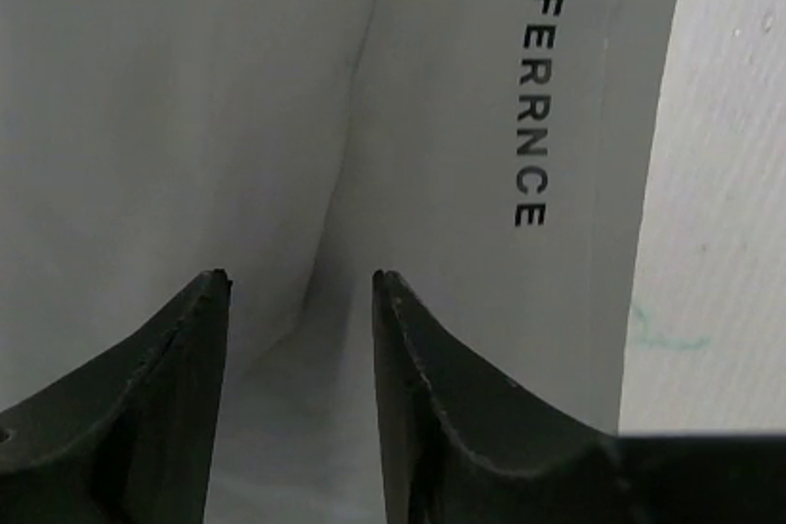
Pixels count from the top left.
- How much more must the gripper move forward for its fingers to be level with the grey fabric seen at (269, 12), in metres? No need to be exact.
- 0.05 metres
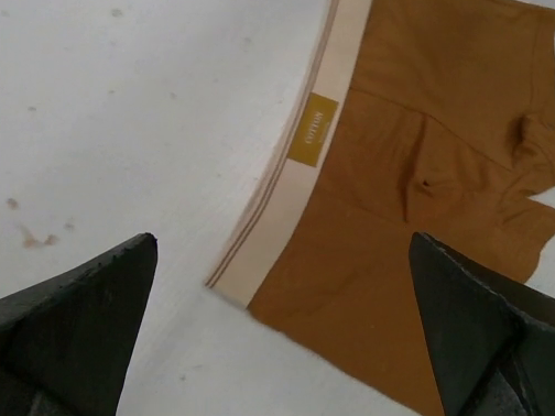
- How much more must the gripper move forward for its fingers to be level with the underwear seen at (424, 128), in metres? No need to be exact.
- 0.17 metres
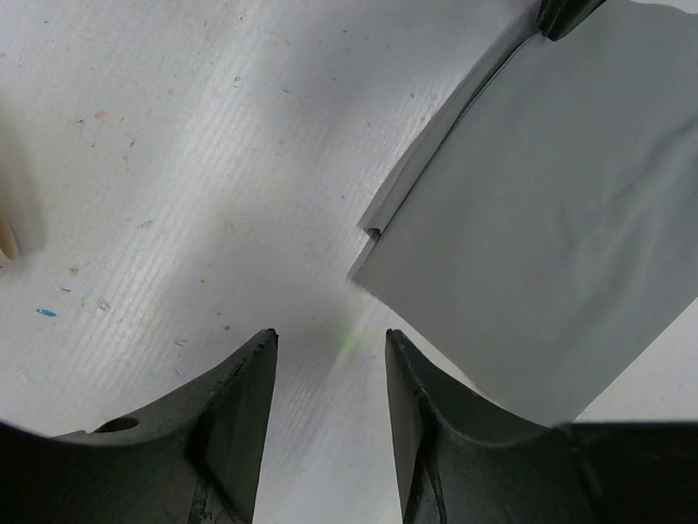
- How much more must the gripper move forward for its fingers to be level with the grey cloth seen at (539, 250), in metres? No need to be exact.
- 0.05 metres
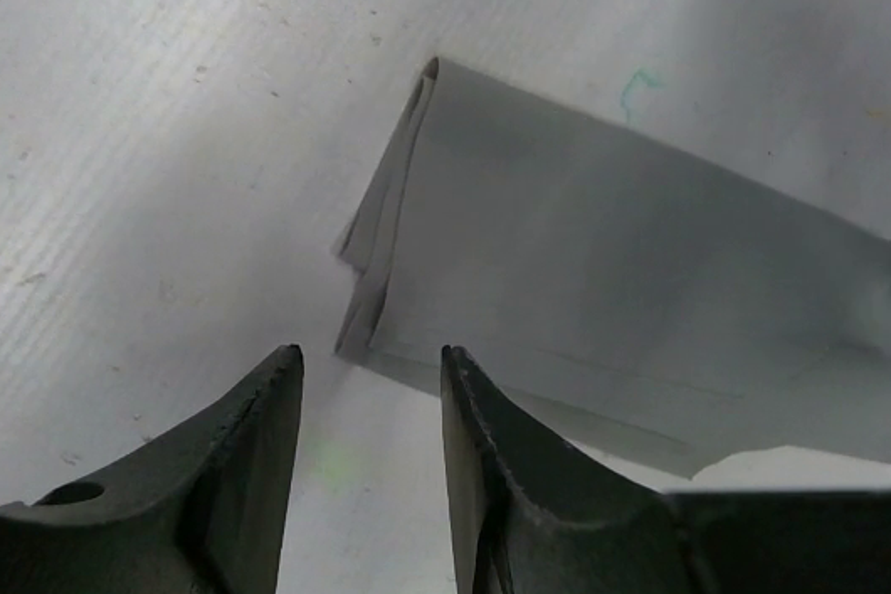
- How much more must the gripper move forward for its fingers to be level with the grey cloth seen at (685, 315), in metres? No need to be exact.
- 0.04 metres
